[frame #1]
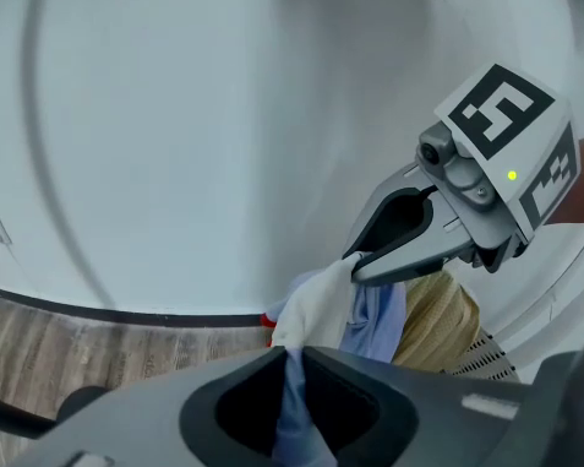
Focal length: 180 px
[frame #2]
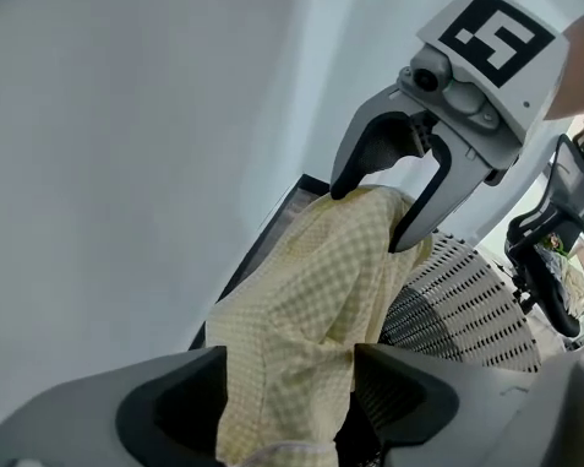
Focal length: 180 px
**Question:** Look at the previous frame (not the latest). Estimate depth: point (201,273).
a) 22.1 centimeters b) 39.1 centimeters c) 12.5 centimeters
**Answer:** b

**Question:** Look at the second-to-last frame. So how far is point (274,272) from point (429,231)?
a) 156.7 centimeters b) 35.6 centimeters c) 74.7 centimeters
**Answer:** b

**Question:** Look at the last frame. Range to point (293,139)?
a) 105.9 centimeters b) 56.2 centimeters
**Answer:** b

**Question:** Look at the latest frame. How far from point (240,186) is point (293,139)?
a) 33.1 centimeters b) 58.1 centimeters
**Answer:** a

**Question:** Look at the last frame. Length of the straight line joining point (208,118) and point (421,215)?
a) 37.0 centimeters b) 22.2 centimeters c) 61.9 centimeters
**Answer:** b

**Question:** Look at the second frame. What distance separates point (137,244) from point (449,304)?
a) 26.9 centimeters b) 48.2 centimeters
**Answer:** b

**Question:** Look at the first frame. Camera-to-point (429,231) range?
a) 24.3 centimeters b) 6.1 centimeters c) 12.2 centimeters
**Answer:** c

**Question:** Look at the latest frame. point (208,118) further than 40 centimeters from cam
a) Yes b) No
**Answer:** b

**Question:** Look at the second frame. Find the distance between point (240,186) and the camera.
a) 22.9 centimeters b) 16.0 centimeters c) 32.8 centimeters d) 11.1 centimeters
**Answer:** c

